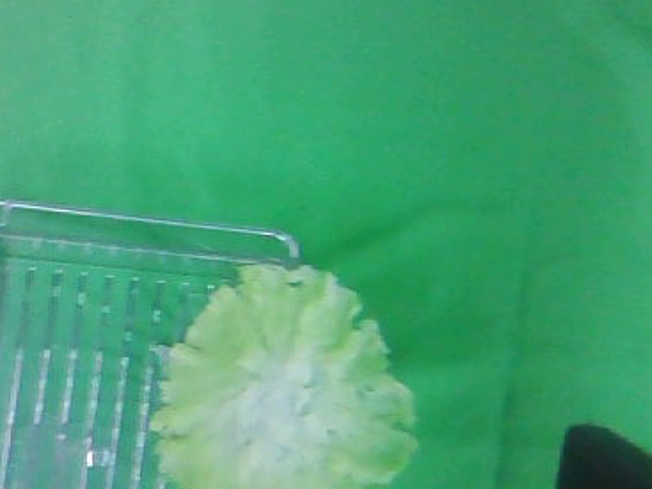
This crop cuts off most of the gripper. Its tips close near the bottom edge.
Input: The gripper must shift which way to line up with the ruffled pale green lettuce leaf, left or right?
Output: Hmm, right.
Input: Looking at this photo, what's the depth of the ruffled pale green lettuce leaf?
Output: That's 332 millimetres.
